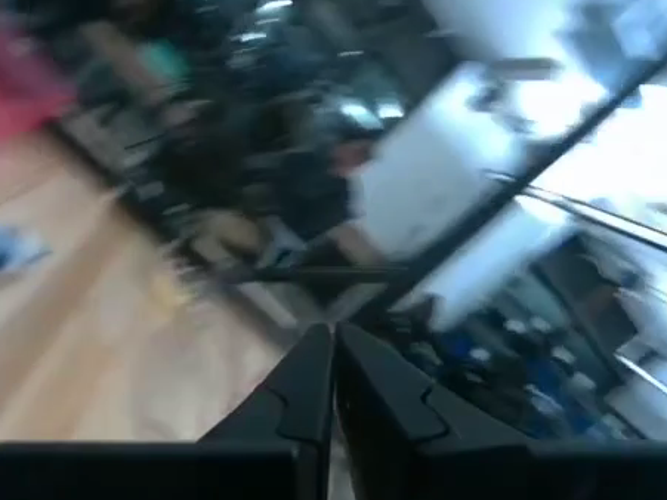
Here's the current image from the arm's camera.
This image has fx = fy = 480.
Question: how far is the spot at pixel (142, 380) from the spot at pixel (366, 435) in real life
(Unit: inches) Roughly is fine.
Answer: Estimated: 15 in.

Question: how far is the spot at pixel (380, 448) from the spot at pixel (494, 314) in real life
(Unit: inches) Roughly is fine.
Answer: Estimated: 169 in.

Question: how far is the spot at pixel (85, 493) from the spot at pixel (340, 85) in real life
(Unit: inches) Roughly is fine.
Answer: Estimated: 155 in.

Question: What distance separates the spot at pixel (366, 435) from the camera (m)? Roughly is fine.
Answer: About 0.08 m from the camera.

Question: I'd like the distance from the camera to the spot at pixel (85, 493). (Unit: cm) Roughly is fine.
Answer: 3 cm, roughly.

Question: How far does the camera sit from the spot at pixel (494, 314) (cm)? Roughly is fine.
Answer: About 411 cm from the camera.

